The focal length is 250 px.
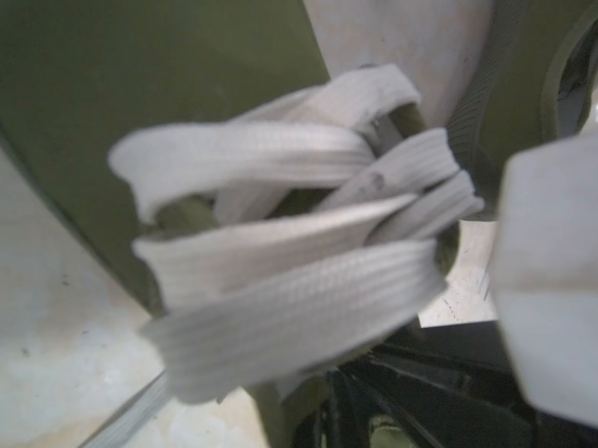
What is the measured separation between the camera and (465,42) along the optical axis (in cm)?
17.2

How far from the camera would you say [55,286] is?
0.327 ft

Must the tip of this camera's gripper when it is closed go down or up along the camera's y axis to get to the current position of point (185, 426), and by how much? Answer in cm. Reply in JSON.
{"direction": "down", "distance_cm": 4.0}

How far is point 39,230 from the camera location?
9.6 cm

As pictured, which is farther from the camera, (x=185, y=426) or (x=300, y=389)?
(x=185, y=426)

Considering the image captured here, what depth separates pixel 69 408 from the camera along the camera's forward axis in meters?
0.105

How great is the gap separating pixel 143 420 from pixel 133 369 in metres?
0.025

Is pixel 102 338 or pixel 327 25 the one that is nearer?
pixel 102 338

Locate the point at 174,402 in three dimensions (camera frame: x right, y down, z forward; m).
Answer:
(-0.060, 0.081, 0.122)

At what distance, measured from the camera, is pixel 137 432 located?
116mm

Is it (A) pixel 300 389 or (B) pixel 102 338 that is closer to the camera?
(A) pixel 300 389

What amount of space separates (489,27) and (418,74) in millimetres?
81

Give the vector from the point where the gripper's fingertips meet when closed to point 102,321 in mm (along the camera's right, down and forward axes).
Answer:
(-87, -17, 14)

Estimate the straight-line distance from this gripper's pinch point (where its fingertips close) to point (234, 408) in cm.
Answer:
7.0

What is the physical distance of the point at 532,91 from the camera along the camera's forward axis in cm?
11.8

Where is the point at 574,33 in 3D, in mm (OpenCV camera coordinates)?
(129, -84, 113)

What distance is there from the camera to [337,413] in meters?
0.066

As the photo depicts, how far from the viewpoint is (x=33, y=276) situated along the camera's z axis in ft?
0.318

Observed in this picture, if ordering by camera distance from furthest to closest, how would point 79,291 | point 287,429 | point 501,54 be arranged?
point 501,54
point 79,291
point 287,429

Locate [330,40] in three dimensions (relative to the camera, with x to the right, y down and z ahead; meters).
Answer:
(0.017, -0.087, 0.132)

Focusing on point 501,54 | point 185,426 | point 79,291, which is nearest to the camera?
point 79,291

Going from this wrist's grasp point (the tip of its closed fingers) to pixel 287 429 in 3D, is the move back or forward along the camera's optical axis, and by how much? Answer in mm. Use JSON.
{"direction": "back", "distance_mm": 32}

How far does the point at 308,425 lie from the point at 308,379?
1.0 cm

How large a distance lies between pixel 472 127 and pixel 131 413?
8.79 inches

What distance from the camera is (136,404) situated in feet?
0.377

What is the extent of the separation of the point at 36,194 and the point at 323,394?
0.117 meters

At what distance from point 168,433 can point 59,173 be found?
0.387ft
